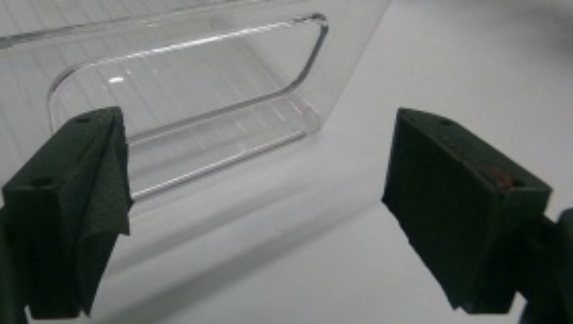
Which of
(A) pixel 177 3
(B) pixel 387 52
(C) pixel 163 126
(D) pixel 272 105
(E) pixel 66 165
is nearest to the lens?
(E) pixel 66 165

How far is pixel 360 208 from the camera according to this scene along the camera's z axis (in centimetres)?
18.8

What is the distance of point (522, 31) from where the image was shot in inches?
13.33

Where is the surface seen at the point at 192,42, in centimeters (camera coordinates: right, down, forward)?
(-2.4, -3.1, 11.3)

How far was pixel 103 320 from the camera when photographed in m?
0.129

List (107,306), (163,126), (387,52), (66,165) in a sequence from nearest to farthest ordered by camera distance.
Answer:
(66,165) → (107,306) → (163,126) → (387,52)

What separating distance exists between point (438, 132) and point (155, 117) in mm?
121

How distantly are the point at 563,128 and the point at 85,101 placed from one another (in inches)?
10.22

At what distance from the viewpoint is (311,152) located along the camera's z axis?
19.9 centimetres

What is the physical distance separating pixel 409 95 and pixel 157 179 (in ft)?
0.486

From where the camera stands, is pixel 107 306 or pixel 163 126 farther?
pixel 163 126

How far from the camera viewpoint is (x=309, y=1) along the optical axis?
0.131 meters

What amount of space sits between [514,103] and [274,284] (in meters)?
0.196

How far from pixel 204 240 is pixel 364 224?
66 millimetres

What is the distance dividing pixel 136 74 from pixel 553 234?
0.168 m

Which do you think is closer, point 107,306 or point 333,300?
point 107,306

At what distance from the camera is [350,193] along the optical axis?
19.1cm

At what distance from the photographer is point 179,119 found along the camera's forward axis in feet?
0.608

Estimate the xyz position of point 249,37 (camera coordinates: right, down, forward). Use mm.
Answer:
(-20, -66, 238)

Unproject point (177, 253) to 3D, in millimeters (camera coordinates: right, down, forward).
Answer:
(-38, 32, 150)

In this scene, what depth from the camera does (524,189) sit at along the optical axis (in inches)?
3.06

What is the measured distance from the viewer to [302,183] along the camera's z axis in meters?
0.187
